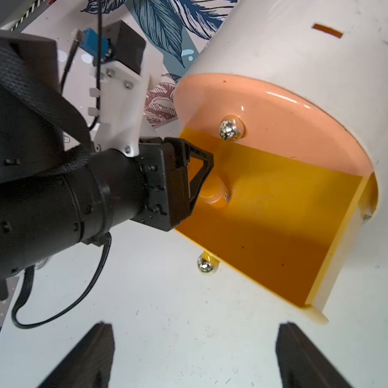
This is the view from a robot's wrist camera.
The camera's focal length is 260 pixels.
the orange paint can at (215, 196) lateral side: right
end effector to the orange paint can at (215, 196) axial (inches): 8.8
